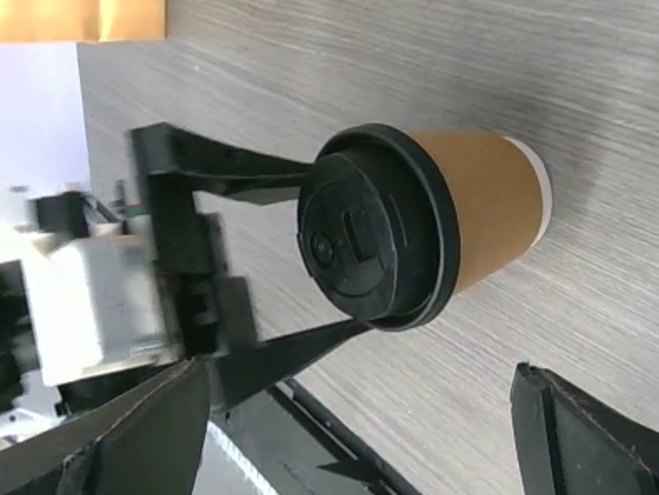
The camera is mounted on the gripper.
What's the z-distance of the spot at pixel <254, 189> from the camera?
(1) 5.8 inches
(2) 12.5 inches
(2)
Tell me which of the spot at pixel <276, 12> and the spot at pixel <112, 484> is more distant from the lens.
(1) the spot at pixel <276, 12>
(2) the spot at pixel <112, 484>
(1)
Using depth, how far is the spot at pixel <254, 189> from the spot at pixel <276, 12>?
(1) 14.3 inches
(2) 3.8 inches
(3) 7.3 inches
(3)
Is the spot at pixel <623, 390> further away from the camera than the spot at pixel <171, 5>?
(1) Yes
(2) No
(2)
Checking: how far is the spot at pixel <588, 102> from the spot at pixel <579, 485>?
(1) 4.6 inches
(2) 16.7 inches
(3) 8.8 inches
(3)
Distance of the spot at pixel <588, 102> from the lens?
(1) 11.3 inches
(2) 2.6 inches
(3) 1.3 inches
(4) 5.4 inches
(1)
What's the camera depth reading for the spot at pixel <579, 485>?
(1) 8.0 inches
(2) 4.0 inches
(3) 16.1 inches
(2)
